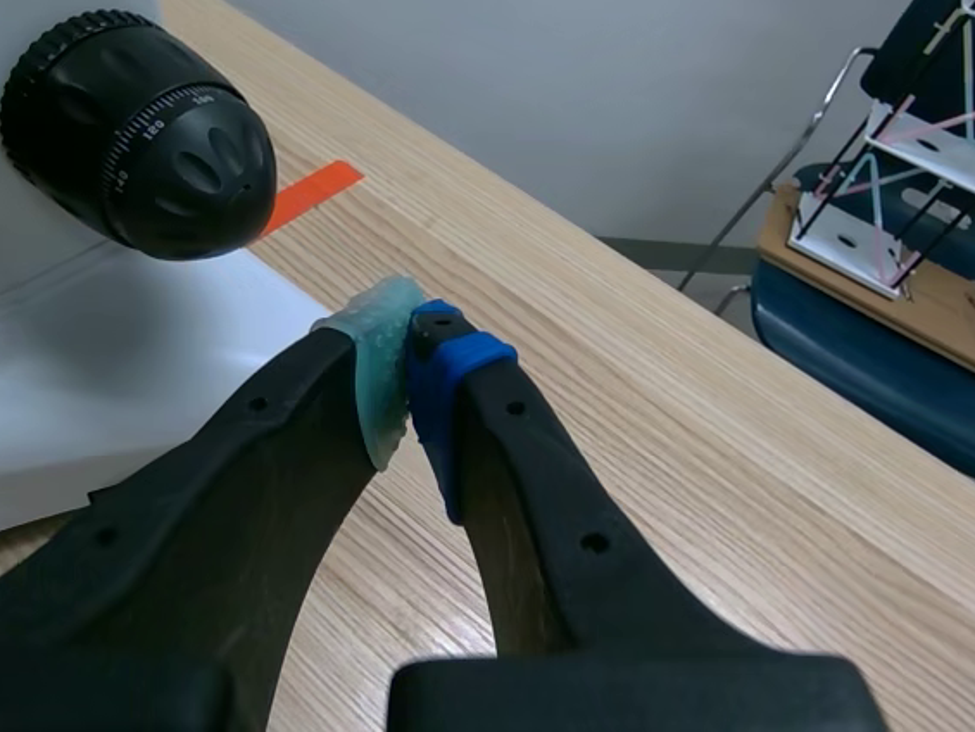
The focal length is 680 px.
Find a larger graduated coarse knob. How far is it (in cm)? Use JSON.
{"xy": [90, 95], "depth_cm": 16.1}
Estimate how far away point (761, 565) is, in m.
0.28
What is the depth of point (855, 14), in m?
1.03
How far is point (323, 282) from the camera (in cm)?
33.1
